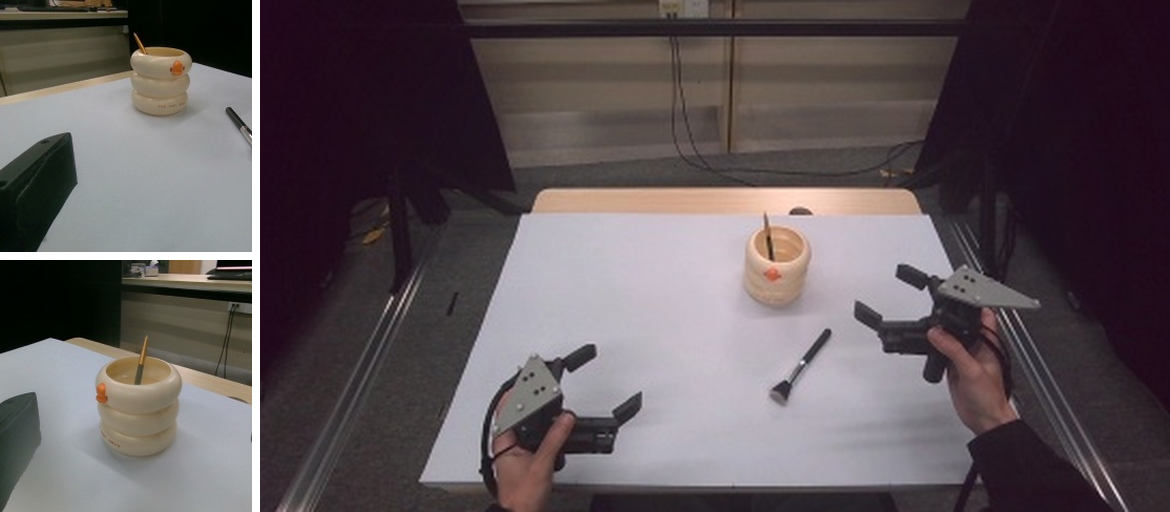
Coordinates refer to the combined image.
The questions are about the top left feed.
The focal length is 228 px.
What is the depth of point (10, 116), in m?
0.360
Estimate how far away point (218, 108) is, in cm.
42.8
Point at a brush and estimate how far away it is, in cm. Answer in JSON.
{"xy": [250, 135], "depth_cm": 32.5}
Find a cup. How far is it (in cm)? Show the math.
Pixel: (161, 80)
Edges: (130, 81), (189, 81)
Apparent span = 189 - 130 = 59 px
Real span: about 9.8 cm
Depth = focal length * real span / apparent span = 228 * 9.8 / 59 = 37.9 cm
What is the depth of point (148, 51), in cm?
40.2
